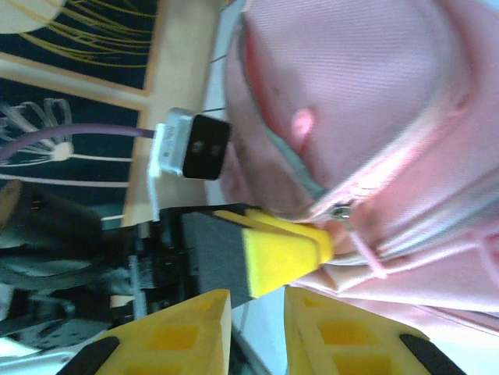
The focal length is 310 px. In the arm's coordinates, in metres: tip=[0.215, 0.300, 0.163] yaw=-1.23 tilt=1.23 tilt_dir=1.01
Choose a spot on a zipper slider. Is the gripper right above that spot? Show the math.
Zipper slider: pixel (340, 214)
Going straight down, the gripper lands at: (452, 302)
Offset right in the picture ≈ -0.034 m
Offset up in the picture ≈ 0.047 m
Picture right, in the arm's axes = (cos(yaw), sin(yaw)) = (cos(-1.23), sin(-1.23)) = (0.334, -0.942)
Picture up, in the arm's axes = (-sin(yaw), cos(yaw)) = (0.942, 0.334)
Move = offset right * picture right + offset up * picture up = -0.034 * (0.334, -0.942) + 0.047 * (0.942, 0.334) = (0.033, 0.048) m
New position = tip + move = (0.215, 0.300) + (0.033, 0.048) = (0.248, 0.348) m
Length of the move = sqrt(0.033^2 + 0.048^2) = 0.058 m
Lined up (within 0.02 m)? 0.058 >= 0.02, so no
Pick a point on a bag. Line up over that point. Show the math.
Bag: pixel (362, 101)
Going straight down, the gripper lands at: (452, 302)
Offset right in the picture ≈ -0.001 m
Offset up in the picture ≈ 0.099 m
Picture right, in the arm's axes = (cos(yaw), sin(yaw)) = (cos(-1.23), sin(-1.23)) = (0.334, -0.942)
Picture up, in the arm's axes = (-sin(yaw), cos(yaw)) = (0.942, 0.334)
Move = offset right * picture right + offset up * picture up = -0.001 * (0.334, -0.942) + 0.099 * (0.942, 0.334) = (0.093, 0.034) m
New position = tip + move = (0.215, 0.300) + (0.093, 0.034) = (0.308, 0.334) m
Length of the move = sqrt(0.093^2 + 0.034^2) = 0.099 m
Lined up to begin with (within 0.02 m)? 0.099 >= 0.02, so no
